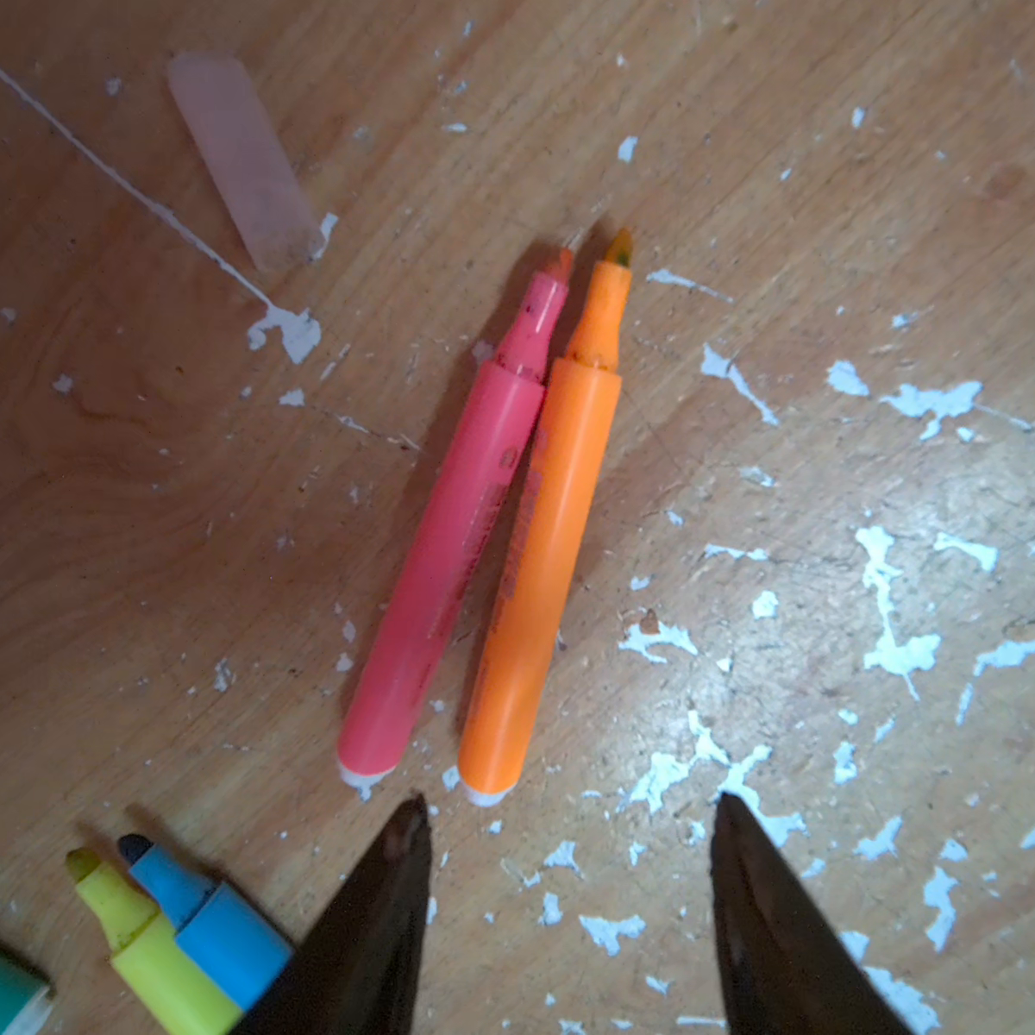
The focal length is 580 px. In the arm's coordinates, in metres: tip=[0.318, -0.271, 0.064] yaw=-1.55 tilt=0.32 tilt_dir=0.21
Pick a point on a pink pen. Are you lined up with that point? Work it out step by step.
Pink pen: at (502, 411)
Where the gripper would land: (565, 683)
Gap right in the image: about -0.013 m
Gap up in the image: about 0.063 m
Image right, in the arm's axes = (cos(yaw), sin(yaw)) = (cos(-1.55), sin(-1.55)) = (0.021, -1.000)
Image up, in the arm's axes = (-sin(yaw), cos(yaw)) = (1.000, 0.021)
Move = gap right * image right + gap up * image up = -0.013 * (0.021, -1.000) + 0.063 * (1.000, 0.021) = (0.063, 0.014) m
Target = tip + move = (0.318, -0.271) + (0.063, 0.014) = (0.381, -0.257) m
Length of the move = sqrt(0.063^2 + 0.014^2) = 0.065 m
Lined up (within 0.02 m)? 0.065 >= 0.02, so no
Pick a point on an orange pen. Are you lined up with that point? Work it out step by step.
Orange pen: at (582, 393)
Where the gripper would land: (565, 683)
Gap right in the image: about 0.003 m
Gap up in the image: about 0.067 m
Image right, in the arm's axes = (cos(yaw), sin(yaw)) = (cos(-1.55), sin(-1.55)) = (0.021, -1.000)
Image up, in the arm's axes = (-sin(yaw), cos(yaw)) = (1.000, 0.021)
Move = gap right * image right + gap up * image up = 0.003 * (0.021, -1.000) + 0.067 * (1.000, 0.021) = (0.067, -0.002) m
Target = tip + move = (0.318, -0.271) + (0.067, -0.002) = (0.385, -0.273) m
Length of the move = sqrt(0.067^2 + (-0.002)^2) = 0.067 m
Lined up (within 0.02 m)? 0.067 >= 0.02, so no
